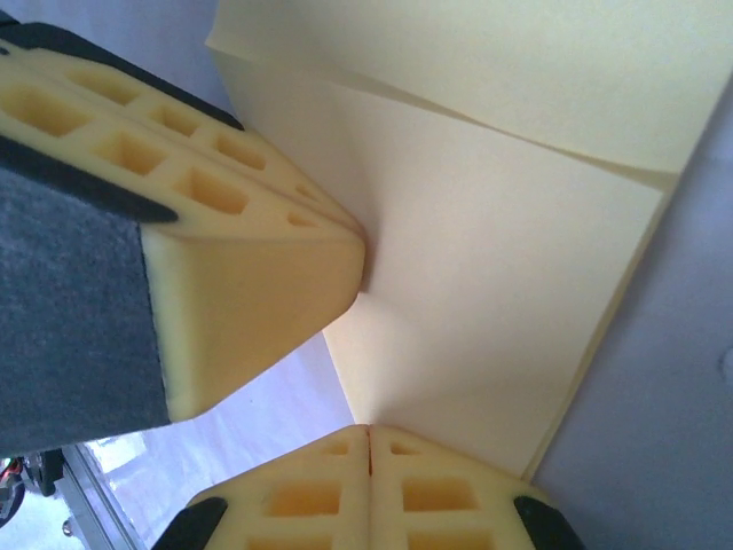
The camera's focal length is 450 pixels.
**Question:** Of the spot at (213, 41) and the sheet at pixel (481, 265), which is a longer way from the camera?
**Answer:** The spot at (213, 41).

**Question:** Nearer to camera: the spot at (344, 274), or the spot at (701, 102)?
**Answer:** The spot at (701, 102).

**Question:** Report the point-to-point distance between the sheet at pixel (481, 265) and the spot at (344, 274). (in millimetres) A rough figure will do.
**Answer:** Roughly 24 millimeters.

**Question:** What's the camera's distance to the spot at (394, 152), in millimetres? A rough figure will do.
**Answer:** Roughly 78 millimeters.

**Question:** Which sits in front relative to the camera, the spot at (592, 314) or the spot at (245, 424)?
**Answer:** The spot at (592, 314).

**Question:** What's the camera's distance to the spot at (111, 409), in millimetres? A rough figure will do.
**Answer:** Roughly 67 millimeters.

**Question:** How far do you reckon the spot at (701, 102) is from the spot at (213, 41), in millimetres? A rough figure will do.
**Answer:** Roughly 102 millimeters.

